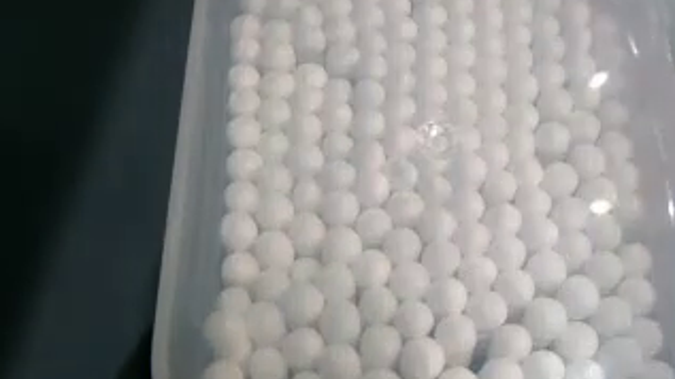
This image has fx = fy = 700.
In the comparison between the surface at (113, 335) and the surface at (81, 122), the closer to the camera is the surface at (113, 335).
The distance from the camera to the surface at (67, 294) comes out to 0.184 m.
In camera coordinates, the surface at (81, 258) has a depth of 0.190 m.
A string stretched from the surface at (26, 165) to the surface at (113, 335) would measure 0.061 m.
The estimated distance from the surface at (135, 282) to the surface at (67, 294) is 0.018 m.
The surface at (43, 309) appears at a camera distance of 0.181 m.
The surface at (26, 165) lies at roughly 0.205 m from the camera.
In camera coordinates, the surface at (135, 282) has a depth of 0.187 m.
